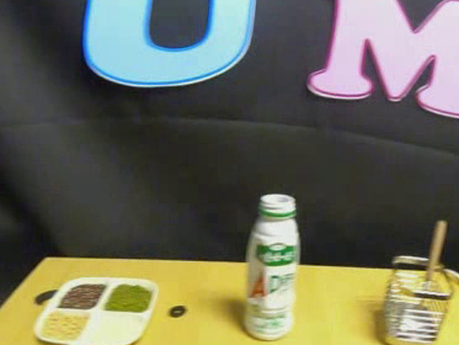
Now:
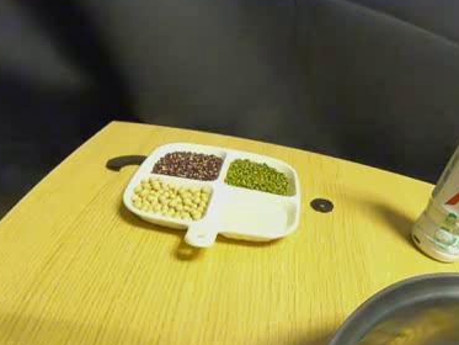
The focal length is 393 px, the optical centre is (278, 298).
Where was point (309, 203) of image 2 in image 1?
[166, 312]
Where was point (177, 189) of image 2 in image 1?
[70, 317]
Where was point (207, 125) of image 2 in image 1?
[111, 251]
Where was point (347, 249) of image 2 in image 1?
[184, 343]
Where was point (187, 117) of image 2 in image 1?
[96, 248]
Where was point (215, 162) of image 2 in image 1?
[102, 290]
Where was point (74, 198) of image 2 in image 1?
[12, 327]
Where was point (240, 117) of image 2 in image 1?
[137, 239]
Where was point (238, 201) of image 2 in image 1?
[106, 321]
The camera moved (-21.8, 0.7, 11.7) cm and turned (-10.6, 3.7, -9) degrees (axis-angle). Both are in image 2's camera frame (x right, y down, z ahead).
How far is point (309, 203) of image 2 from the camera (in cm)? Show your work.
Match in image 1: (166, 312)
Lens distortion: too large to triangulate
Estimated depth ≈ 41.8 cm
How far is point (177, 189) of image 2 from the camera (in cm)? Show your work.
Match in image 1: (70, 317)
Lens distortion: too large to triangulate
Estimated depth ≈ 34.3 cm
